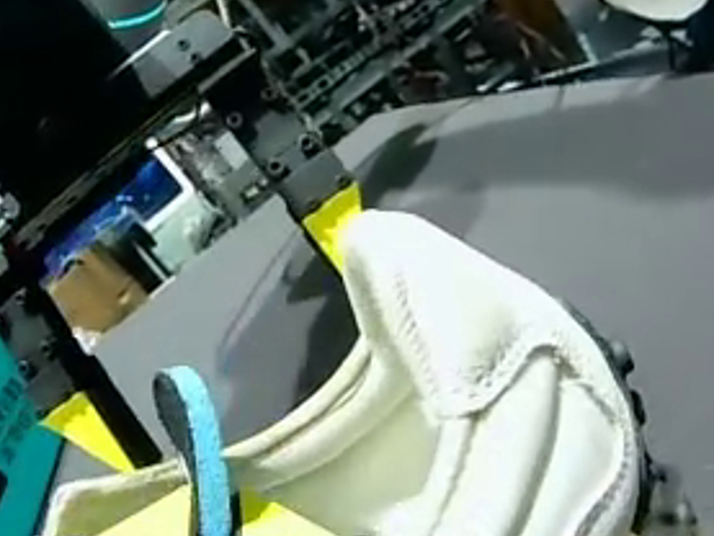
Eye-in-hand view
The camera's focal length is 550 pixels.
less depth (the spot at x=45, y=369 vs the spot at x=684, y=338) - The spot at x=45, y=369.
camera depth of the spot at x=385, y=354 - 13.0 cm.
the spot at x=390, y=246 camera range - 10.5 cm.
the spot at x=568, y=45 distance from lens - 286.5 cm.
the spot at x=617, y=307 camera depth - 21.7 cm.
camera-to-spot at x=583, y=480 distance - 9.2 cm.
